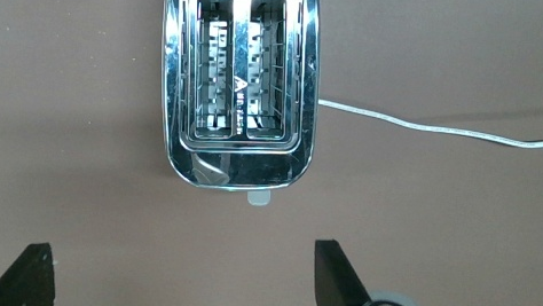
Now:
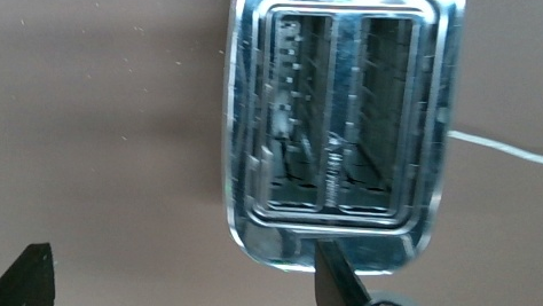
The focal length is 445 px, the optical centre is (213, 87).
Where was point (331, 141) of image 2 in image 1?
[237, 84]
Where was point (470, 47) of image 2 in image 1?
[356, 41]
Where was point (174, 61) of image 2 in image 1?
[130, 57]
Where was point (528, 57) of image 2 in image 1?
[399, 48]
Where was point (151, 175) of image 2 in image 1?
[112, 154]
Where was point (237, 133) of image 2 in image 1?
[170, 80]
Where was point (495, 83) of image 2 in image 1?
[377, 68]
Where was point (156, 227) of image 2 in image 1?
[116, 200]
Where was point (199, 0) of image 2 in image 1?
[150, 9]
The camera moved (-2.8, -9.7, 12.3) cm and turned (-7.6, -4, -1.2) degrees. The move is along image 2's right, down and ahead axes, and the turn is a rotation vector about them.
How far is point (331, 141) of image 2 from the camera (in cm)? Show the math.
Same point in image 1: (237, 84)
Lens distortion: small
Without the rotation = (237, 84) rotated by (7.6, 4, 1.2) degrees = (269, 25)
Disparity in y = 25 − 141 = -116 px
Pixels from centre = 25 − 87 = -62 px
Depth = (focal length × move down − pixels from centre × move ahead) / disparity = (445 × (-9.7) − (-62) × 12.3) / (-116) = (-4316.5 − (-762.6)) / (-116) = -3553.9 / (-116) = 30.6 cm
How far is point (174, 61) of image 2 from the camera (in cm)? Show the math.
Same point in image 1: (130, 57)
Lens distortion: small
Without the rotation = (130, 57) rotated by (7.6, 4, 1.2) degrees = (162, -4)
Disparity in y = -4 − 61 = -65 px
Pixels from centre = -4 − 87 = -91 px
Depth = (focal length × move down − pixels from centre × move ahead) / disparity = (445 × (-9.7) − (-91) × 12.3) / (-65) = (-4316.5 − (-1119.3)) / (-65) = -3197.2 / (-65) = 49.2 cm
